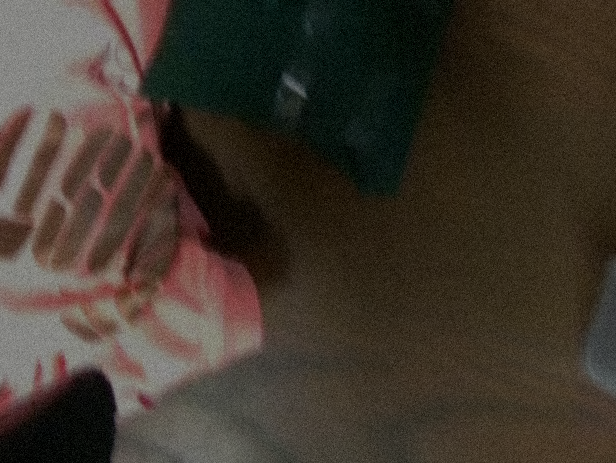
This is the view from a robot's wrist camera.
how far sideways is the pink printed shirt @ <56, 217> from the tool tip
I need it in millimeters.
123mm to the left
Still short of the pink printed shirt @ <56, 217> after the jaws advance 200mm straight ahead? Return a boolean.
False
